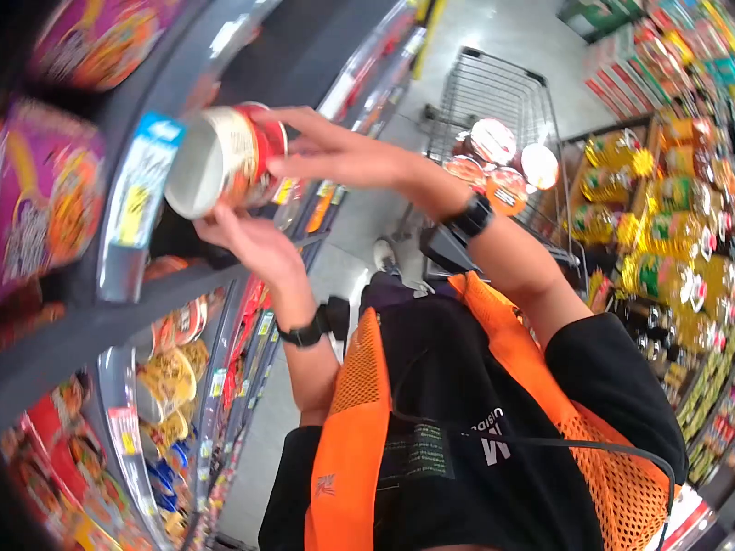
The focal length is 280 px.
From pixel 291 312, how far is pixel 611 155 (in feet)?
4.371

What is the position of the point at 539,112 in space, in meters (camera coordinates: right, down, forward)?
(0.614, -0.605, 0.764)

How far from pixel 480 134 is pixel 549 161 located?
0.841 feet

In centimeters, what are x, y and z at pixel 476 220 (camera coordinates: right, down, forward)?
(11.5, -6.0, 28.3)

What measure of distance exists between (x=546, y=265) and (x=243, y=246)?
1.138ft

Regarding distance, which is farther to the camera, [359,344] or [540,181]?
[540,181]

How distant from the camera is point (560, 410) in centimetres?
17.6

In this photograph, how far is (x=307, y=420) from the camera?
408mm

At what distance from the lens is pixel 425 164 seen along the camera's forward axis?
0.268 metres

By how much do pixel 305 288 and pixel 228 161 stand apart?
0.180 meters

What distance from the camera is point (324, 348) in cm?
39.1

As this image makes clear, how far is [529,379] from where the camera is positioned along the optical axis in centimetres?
22.8

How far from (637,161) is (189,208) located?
4.399ft

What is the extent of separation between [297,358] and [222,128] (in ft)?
0.984

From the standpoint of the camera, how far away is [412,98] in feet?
4.344

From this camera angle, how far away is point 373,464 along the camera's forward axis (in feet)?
0.694

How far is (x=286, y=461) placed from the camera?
324mm

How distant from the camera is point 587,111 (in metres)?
1.155

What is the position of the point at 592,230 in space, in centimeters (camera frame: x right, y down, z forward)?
(94.4, -19.3, 90.2)
